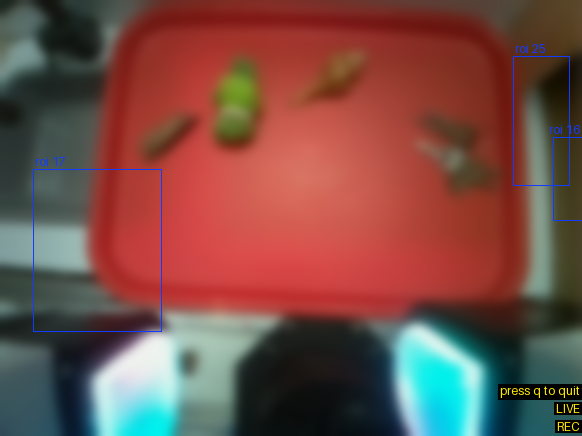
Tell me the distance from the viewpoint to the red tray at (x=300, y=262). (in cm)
About 28.1 cm from the camera.
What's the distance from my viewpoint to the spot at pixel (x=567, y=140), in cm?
Roughly 26.8 cm.
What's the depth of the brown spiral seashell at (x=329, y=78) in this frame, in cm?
27.7 cm from the camera.
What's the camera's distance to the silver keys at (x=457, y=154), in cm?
I'd estimate 28.1 cm.
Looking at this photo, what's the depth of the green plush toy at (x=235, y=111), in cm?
Looks like 27.0 cm.
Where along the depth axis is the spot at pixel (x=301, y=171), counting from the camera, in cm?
28.9 cm.
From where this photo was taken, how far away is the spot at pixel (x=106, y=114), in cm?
Somewhere near 29.7 cm.
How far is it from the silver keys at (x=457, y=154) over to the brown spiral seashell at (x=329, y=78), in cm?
Approximately 14.3 cm.
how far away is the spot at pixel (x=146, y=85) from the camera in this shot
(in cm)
Estimated at 30.8 cm.
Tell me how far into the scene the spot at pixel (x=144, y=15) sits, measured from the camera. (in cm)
I'd estimate 30.6 cm.
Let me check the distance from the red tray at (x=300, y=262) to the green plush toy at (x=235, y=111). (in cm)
Estimated: 15.1 cm.
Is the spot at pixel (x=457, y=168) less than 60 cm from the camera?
Yes.
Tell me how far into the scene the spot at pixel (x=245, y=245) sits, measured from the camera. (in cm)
Estimated at 28.5 cm.
